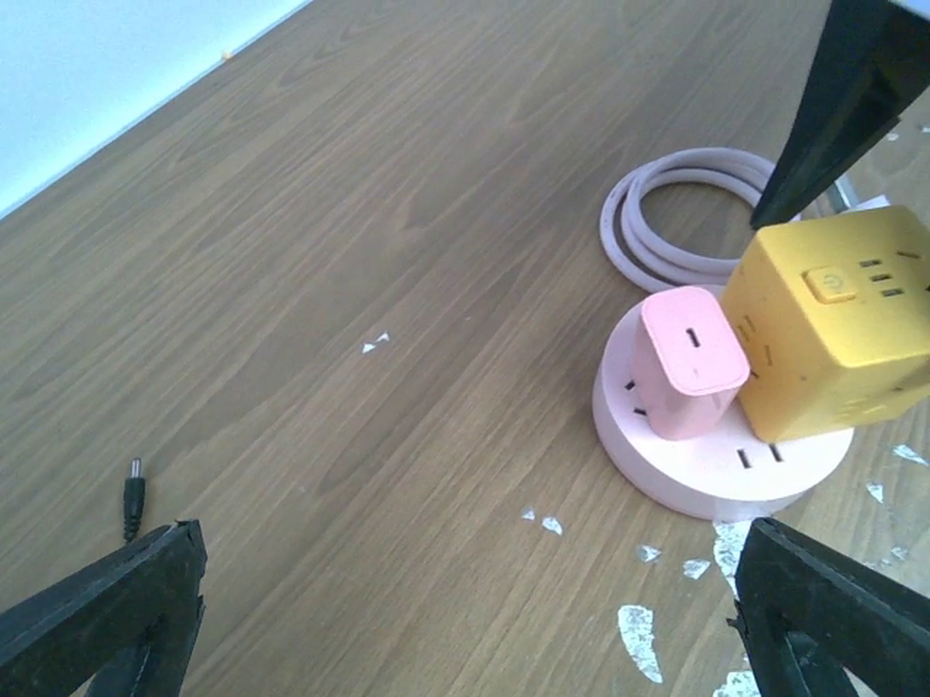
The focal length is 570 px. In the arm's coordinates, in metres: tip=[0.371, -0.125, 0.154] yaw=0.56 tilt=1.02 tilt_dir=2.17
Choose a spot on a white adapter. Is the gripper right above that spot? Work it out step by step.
White adapter: pixel (721, 475)
Spot straight below the gripper: (495, 646)
Gap right in the picture: about 0.088 m
Gap up in the picture: about 0.054 m
Picture right, in the arm's axes = (cos(yaw), sin(yaw)) = (cos(0.56), sin(0.56)) = (0.847, 0.531)
Picture up, in the arm's axes = (-sin(yaw), cos(yaw)) = (-0.531, 0.847)
Move = gap right * picture right + gap up * picture up = 0.088 * (0.847, 0.531) + 0.054 * (-0.531, 0.847) = (0.046, 0.092) m
Goal = tip + move = (0.371, -0.125) + (0.046, 0.092) = (0.417, -0.033) m
Length of the move = sqrt(0.046^2 + 0.092^2) = 0.103 m
Lined up (within 0.02 m)? 0.103 >= 0.02, so no
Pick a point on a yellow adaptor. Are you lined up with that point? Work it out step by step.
Yellow adaptor: pixel (824, 304)
Spot straight below the gripper: (495, 646)
Gap right in the picture: about 0.111 m
Gap up in the picture: about 0.087 m
Picture right, in the arm's axes = (cos(yaw), sin(yaw)) = (cos(0.56), sin(0.56)) = (0.847, 0.531)
Picture up, in the arm's axes = (-sin(yaw), cos(yaw)) = (-0.531, 0.847)
Move = gap right * picture right + gap up * picture up = 0.111 * (0.847, 0.531) + 0.087 * (-0.531, 0.847) = (0.048, 0.133) m
Goal = tip + move = (0.371, -0.125) + (0.048, 0.133) = (0.419, 0.008) m
Length of the move = sqrt(0.048^2 + 0.133^2) = 0.141 m
Lined up (within 0.02 m)? 0.141 >= 0.02, so no
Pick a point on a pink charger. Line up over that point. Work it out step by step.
Pink charger: pixel (689, 366)
Spot straight below the gripper: (495, 646)
Gap right in the picture: about 0.070 m
Gap up in the picture: about 0.076 m
Picture right, in the arm's axes = (cos(yaw), sin(yaw)) = (cos(0.56), sin(0.56)) = (0.847, 0.531)
Picture up, in the arm's axes = (-sin(yaw), cos(yaw)) = (-0.531, 0.847)
Move = gap right * picture right + gap up * picture up = 0.070 * (0.847, 0.531) + 0.076 * (-0.531, 0.847) = (0.019, 0.102) m
Goal = tip + move = (0.371, -0.125) + (0.019, 0.102) = (0.390, -0.023) m
Length of the move = sqrt(0.019^2 + 0.102^2) = 0.104 m
Lined up before moving (within 0.02 m)? 0.104 >= 0.02, so no
